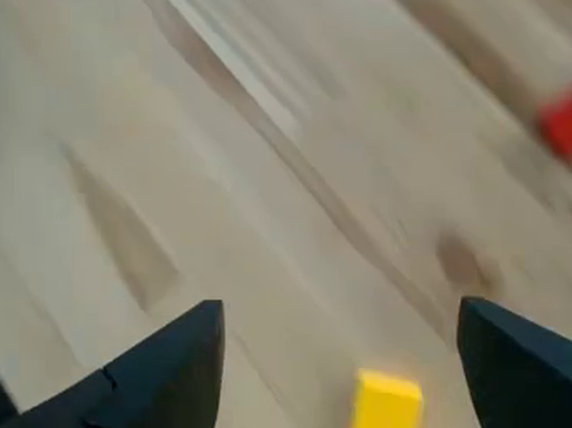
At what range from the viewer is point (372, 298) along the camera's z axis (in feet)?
0.884

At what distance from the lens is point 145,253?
0.308 meters

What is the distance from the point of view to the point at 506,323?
0.090 metres

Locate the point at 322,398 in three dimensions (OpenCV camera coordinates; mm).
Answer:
(19, 94, 272)

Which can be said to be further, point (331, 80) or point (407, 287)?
point (331, 80)

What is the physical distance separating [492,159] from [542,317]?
0.255 ft

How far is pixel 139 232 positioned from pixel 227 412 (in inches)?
4.40

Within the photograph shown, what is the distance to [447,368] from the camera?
25.6 cm

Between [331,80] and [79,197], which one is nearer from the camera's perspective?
[331,80]

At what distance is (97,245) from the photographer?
0.317 meters

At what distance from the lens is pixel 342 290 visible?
0.274 meters

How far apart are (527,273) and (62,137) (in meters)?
0.273

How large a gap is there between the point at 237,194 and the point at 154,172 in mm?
53

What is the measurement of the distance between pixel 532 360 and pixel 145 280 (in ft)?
0.844

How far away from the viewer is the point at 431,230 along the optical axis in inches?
10.40

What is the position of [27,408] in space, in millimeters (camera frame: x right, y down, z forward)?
(-156, 117, 321)

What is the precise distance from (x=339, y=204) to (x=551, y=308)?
11.2cm

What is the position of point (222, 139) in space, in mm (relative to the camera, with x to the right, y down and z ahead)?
(-35, -41, 300)

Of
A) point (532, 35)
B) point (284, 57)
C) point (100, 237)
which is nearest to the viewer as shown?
point (532, 35)

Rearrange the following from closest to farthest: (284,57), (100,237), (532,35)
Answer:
(532,35), (284,57), (100,237)

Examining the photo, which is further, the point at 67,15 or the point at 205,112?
the point at 67,15

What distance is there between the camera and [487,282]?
255 mm

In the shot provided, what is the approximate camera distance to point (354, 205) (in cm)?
27.6
